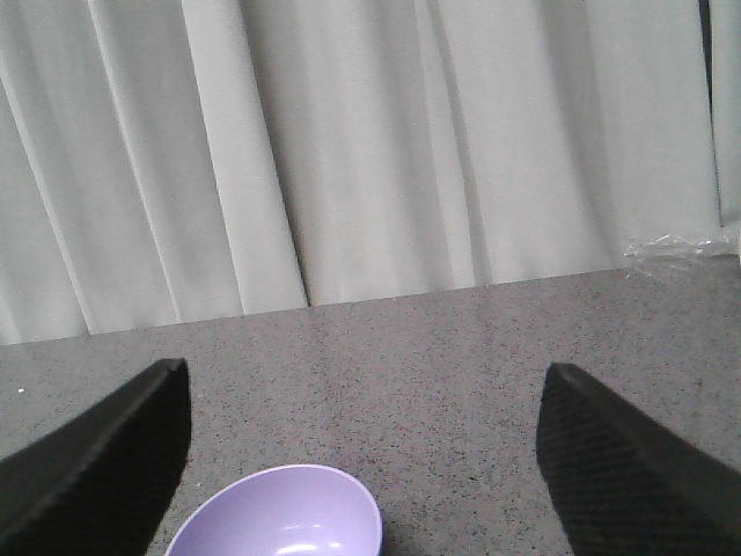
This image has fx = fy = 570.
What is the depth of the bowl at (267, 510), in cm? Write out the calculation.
True span ≈ 12.4 cm
Edges: (196, 510), (379, 510)
Span in the image = 379 - 196 = 183 px
Depth = focal length · true span / span in the image = 570 · 12.4 / 183 = 38.6 cm
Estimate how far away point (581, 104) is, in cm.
71.2
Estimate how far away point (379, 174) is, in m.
0.750
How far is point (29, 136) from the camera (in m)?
0.732
